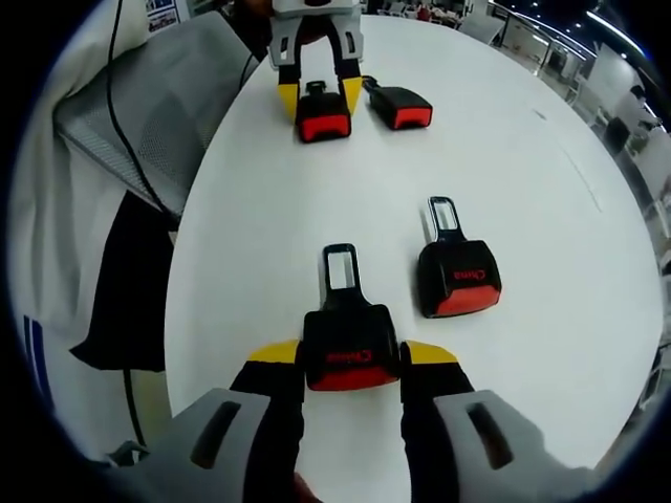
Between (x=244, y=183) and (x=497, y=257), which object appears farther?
(x=244, y=183)

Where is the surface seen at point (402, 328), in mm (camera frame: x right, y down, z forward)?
(39, 49, 133)

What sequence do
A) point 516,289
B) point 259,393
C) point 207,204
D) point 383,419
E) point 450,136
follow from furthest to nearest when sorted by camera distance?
point 450,136 → point 207,204 → point 516,289 → point 383,419 → point 259,393

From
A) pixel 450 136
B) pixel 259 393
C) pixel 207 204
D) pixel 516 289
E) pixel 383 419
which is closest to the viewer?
pixel 259 393

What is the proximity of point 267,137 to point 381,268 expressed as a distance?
18.9 centimetres

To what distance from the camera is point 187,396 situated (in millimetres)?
108

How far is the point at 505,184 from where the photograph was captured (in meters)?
0.19

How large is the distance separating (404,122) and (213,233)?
21.7cm

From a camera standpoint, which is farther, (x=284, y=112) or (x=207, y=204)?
(x=284, y=112)

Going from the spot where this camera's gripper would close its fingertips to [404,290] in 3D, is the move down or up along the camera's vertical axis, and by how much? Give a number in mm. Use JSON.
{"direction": "up", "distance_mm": 35}

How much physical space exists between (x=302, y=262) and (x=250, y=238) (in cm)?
4.8

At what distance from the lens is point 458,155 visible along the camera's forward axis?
0.20 meters

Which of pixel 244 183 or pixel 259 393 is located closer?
pixel 259 393

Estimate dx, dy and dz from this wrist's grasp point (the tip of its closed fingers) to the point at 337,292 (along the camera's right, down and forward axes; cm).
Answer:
(-0.7, -3.6, 1.2)

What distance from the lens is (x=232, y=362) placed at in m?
0.12

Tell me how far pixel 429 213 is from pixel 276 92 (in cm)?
29.6

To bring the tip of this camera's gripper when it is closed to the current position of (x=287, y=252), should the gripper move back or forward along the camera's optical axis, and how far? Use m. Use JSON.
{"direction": "forward", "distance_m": 0.032}

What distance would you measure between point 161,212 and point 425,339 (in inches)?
10.04

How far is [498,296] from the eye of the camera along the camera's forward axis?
119mm

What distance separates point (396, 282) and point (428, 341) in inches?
1.79

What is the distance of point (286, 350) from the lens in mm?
93

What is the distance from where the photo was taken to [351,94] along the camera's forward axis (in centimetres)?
19.5

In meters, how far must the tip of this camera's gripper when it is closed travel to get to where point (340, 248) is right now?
0.07

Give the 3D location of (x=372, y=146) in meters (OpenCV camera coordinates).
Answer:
(0.031, -0.106, 0.206)

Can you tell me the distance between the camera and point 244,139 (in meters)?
0.22

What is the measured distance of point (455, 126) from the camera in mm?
232

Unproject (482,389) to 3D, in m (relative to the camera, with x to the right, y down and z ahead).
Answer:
(0.099, 0.097, 0.110)
